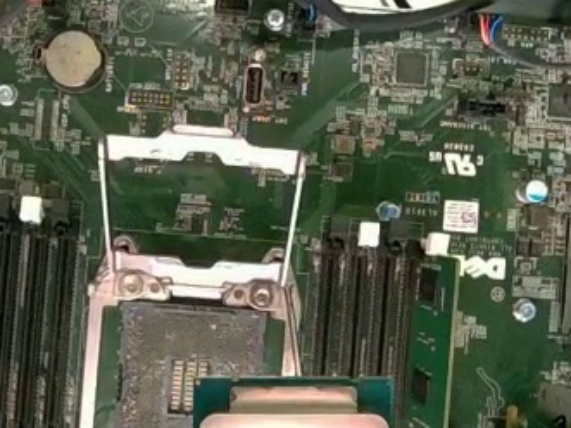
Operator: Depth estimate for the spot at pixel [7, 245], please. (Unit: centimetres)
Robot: 23.8
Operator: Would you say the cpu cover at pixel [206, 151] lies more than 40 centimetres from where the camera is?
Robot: no
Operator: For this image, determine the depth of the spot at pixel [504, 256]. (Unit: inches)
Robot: 10.1
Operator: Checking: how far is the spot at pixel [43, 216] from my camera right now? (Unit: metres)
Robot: 0.232
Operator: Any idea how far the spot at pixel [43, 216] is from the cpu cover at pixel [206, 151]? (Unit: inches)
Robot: 2.4
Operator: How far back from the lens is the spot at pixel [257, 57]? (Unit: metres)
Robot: 0.237
